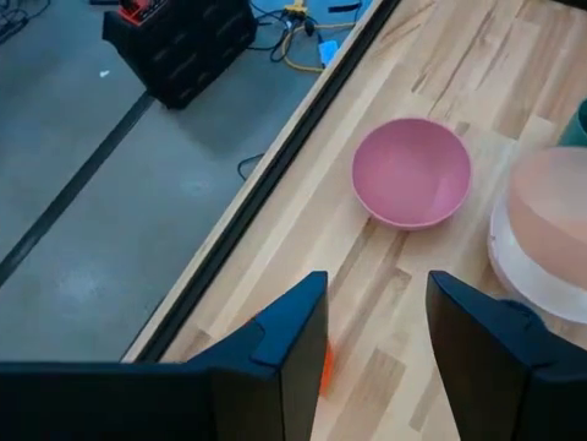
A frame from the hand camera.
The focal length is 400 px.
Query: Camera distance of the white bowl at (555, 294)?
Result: 0.404 metres
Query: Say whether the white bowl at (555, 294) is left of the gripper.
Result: no
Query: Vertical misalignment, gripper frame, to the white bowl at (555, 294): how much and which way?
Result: 0.150 metres down
